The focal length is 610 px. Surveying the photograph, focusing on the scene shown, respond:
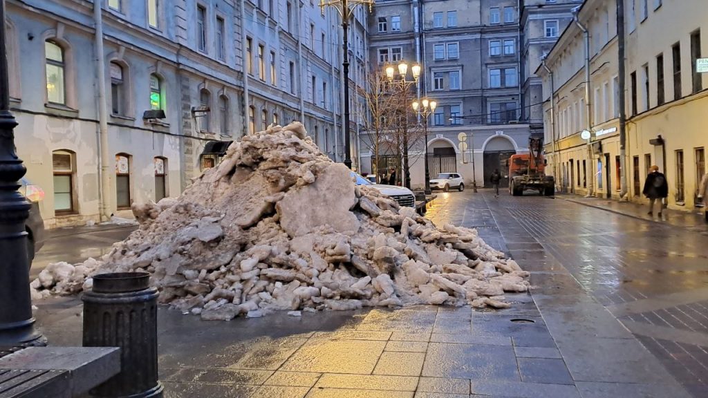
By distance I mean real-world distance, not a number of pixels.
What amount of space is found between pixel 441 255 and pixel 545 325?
8.99 feet

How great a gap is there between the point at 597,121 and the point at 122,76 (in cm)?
2383

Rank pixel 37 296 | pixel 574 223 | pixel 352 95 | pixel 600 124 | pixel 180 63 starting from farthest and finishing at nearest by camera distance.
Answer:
pixel 352 95
pixel 600 124
pixel 180 63
pixel 574 223
pixel 37 296

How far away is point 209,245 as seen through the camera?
7855 millimetres

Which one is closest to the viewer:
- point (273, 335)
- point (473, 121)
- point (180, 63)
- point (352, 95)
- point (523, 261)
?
point (273, 335)

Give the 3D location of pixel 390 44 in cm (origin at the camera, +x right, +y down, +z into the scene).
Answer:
(360, -1532, 6088)

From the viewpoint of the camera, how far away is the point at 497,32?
197 feet

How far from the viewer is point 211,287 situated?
7207 millimetres

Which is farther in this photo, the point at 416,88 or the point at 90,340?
the point at 416,88

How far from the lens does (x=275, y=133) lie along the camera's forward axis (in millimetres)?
10383

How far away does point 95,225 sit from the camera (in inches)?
746

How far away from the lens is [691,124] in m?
19.4

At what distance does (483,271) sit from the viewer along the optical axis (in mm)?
8148

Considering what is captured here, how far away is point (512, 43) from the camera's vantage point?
6019 cm

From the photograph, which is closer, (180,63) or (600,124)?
(180,63)

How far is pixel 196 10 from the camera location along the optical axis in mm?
26141

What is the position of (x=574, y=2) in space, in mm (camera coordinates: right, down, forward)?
(19475, -17341, 54125)

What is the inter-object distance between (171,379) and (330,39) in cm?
4330

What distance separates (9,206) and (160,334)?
2680 millimetres

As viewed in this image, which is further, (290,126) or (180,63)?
(180,63)

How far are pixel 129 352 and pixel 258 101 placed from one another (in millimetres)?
30177

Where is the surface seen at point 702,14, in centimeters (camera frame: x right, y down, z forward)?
(1039, -551, 1828)

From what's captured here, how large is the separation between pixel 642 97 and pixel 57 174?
21.6 meters
